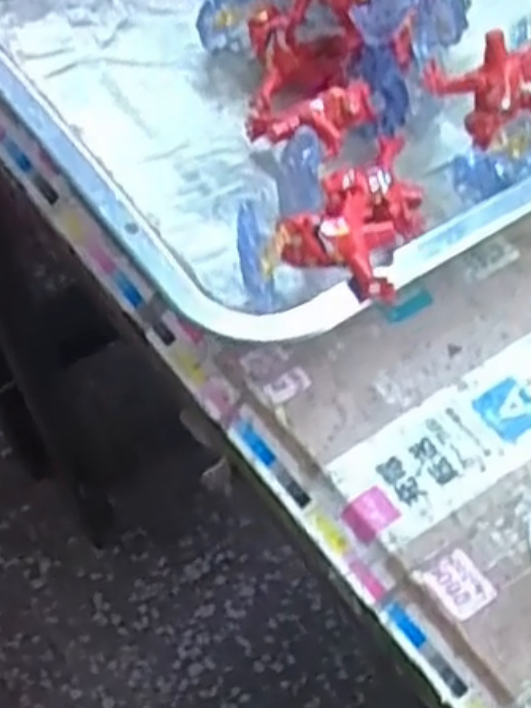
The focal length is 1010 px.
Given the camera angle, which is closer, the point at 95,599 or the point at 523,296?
the point at 523,296

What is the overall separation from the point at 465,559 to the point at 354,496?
0.041 metres

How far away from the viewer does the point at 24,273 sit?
123.9cm

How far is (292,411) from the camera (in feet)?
1.107

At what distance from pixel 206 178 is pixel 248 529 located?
0.720m

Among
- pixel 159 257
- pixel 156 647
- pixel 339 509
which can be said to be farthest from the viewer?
pixel 156 647

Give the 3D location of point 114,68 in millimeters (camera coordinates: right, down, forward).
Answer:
(-59, -110, 429)

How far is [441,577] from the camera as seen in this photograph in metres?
0.303

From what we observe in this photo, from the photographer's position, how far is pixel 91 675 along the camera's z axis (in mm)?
992

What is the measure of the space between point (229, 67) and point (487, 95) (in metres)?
0.110

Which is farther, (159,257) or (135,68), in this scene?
(135,68)

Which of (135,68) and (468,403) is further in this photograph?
(135,68)

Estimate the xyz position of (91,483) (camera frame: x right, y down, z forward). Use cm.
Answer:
(-19.2, 14.5, 111.4)

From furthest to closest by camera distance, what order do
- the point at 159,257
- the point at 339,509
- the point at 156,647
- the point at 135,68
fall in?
the point at 156,647, the point at 135,68, the point at 159,257, the point at 339,509

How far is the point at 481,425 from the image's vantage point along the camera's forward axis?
0.335 meters

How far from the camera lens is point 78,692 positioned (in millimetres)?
983

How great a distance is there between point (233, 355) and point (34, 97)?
130mm

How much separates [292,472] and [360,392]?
37 mm

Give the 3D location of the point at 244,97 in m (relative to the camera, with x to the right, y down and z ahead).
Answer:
(-0.007, -0.096, 0.414)

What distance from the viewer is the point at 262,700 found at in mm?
975

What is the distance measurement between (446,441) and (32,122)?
0.192m

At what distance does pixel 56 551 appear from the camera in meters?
1.083

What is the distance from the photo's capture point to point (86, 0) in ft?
1.452
